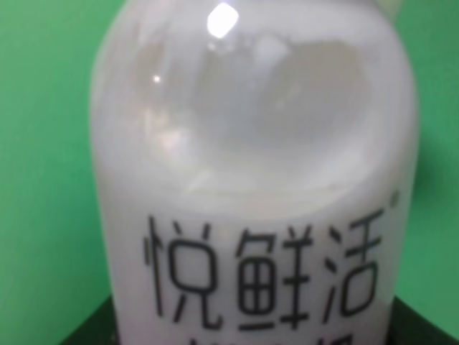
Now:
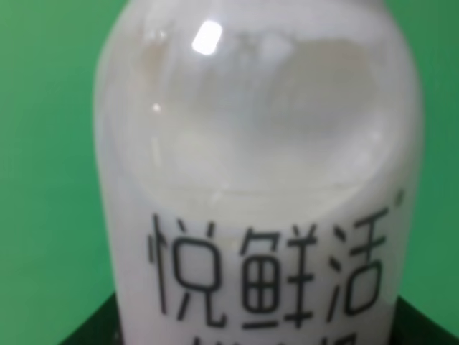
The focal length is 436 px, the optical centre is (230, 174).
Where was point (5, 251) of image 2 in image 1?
[31, 223]
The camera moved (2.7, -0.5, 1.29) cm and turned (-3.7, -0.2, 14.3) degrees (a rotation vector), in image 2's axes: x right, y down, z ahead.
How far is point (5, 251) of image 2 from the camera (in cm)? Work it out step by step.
Same point in image 1: (31, 223)
Lens distortion: small
Without the rotation = (31, 223) rotated by (3.7, 0.2, -14.3) degrees = (49, 242)
Parallax in x = 49 − 5 = 44 px
Pixels from centre = 49 − 230 = -181 px
Depth = (focal length × move right − pixels from centre × move ahead) / parallax = (436 × 2.7 − (-181) × 1.29) / 44 = (1177.2 − (-233.49)) / 44 = 1410.69 / 44 = 32.1 cm
